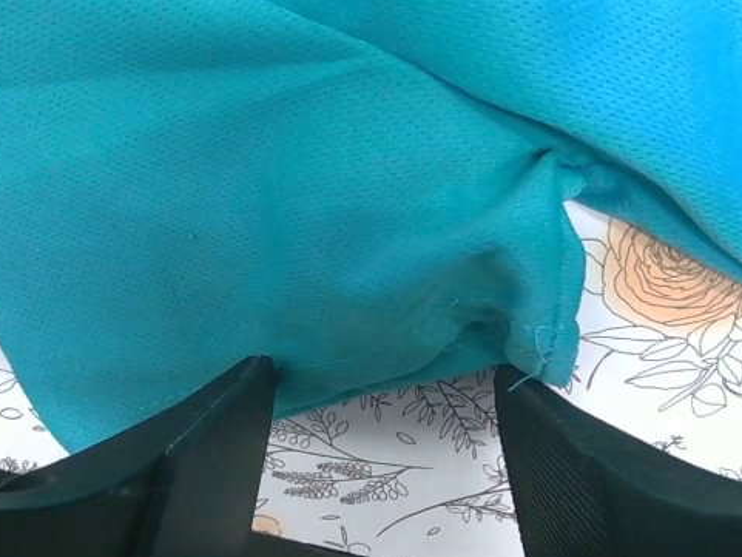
For the fingertips to be even with the teal cloth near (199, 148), the arm must advance 2 centimetres.
For alignment with the teal cloth, the direction of travel is left.
